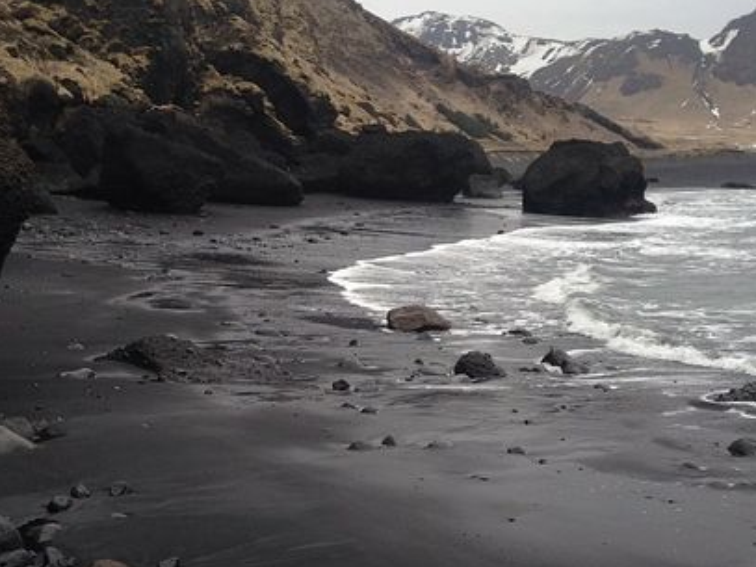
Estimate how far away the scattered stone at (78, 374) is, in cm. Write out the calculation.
Edge pixels: (59, 375), (96, 373)
Actual size ≈ 36.7 cm
Apparent size = √((96 − 59)² + (375 − 373)²) = 37 px
Focal length ≈ 960 px
Depth = focal length × actual size ÷ apparent size = 960 × 36.7 ÷ 37 = 952.2 cm
